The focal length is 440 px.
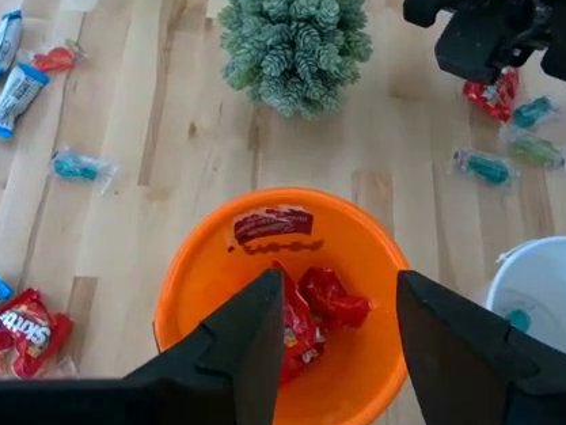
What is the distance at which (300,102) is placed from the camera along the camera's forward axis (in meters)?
0.41

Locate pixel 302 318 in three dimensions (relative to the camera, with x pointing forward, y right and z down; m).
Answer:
(0.365, 0.016, 0.088)

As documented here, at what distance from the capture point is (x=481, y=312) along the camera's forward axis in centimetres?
7.9

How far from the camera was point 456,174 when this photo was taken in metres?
0.46

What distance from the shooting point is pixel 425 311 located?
0.278 ft

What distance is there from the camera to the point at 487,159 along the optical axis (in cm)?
46.2

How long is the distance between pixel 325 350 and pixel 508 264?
164mm

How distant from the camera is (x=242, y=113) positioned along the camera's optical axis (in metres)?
0.48

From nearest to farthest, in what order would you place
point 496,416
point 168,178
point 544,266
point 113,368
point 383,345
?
point 496,416 → point 383,345 → point 544,266 → point 113,368 → point 168,178

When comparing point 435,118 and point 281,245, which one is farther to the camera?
point 435,118

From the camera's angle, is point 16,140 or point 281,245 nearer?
point 281,245

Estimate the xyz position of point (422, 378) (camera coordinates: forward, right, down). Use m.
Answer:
(0.088, 0.028, 0.034)

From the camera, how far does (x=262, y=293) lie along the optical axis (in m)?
0.09

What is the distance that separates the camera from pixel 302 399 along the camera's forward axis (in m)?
0.33

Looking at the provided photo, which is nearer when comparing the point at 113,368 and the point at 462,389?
the point at 462,389

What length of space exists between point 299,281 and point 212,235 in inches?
4.44

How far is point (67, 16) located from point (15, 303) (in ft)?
1.10

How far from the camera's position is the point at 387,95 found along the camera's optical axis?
491 mm

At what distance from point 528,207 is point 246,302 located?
1.470 ft

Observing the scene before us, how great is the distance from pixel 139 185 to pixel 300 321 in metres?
0.22

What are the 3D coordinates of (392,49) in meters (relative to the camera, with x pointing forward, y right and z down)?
(0.513, 0.130, -0.192)

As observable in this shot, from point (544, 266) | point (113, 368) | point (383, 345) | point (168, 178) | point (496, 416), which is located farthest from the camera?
point (168, 178)

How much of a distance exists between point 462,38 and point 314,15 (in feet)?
0.43
